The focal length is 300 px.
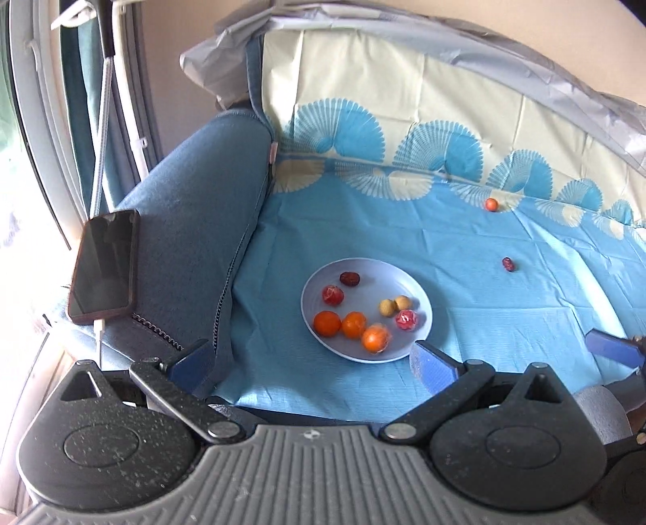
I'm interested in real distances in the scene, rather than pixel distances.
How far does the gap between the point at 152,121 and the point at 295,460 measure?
3.681ft

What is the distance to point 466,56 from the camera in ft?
1.766

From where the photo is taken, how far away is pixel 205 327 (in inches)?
12.93

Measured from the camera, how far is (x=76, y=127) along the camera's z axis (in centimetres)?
58.5

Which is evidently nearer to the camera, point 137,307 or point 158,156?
point 137,307

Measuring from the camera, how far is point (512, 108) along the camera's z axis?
1.991 ft

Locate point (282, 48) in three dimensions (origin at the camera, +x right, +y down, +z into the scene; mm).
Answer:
(-79, -536, 584)

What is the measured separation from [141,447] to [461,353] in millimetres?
437

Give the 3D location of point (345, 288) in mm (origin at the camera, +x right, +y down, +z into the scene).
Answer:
(48, 31, 473)

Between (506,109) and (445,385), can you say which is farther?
(506,109)

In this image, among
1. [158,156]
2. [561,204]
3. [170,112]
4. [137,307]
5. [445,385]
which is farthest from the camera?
[158,156]

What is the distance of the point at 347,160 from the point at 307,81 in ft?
0.751

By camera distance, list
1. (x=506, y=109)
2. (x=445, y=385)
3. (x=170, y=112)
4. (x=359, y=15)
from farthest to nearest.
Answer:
(x=170, y=112) > (x=506, y=109) > (x=359, y=15) > (x=445, y=385)

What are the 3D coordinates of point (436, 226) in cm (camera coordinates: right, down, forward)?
(26.7, -9.4, 61.7)

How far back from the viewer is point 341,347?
0.388 metres

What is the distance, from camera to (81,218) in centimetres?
84.9

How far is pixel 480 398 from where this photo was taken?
0.078m

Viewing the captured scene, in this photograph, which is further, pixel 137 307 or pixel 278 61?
pixel 278 61

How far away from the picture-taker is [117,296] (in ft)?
0.778

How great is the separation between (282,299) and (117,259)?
24.9 centimetres

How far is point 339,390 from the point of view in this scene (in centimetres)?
35.2

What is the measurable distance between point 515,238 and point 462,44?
502mm

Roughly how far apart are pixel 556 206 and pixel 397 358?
0.817 metres
